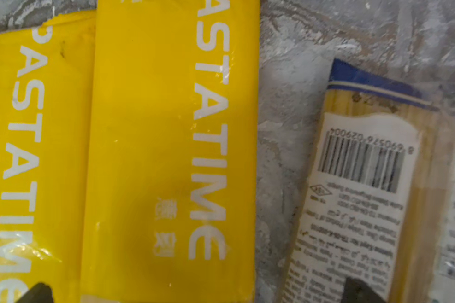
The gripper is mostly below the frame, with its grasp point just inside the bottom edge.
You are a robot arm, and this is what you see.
how much distance between gripper fingers and the yellow PASTATIME bag at (4,225) Answer: 3.8 in.
